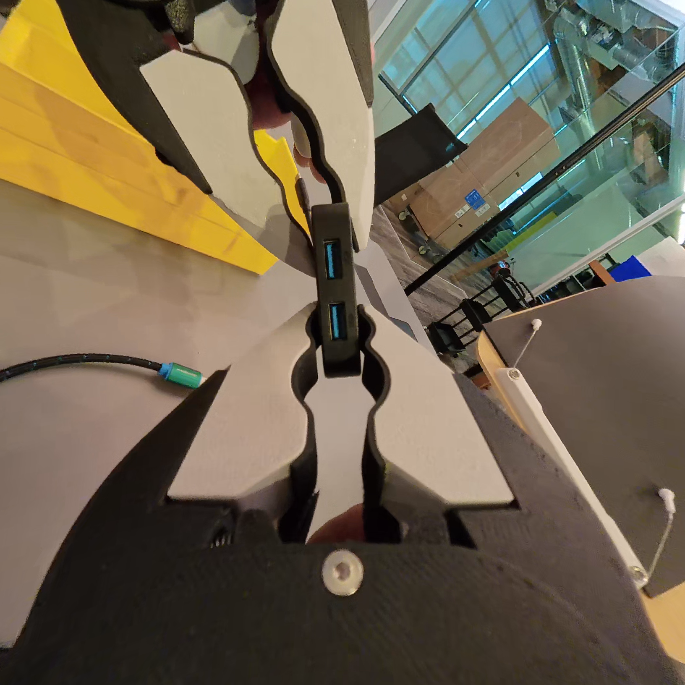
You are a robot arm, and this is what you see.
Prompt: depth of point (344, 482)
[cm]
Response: Around 36.1 centimeters.

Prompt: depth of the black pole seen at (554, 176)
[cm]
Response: Around 159.9 centimeters.

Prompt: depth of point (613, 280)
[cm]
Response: Around 138.9 centimeters.

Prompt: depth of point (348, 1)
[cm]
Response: Around 11.5 centimeters.

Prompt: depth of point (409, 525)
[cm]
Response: Around 7.1 centimeters.

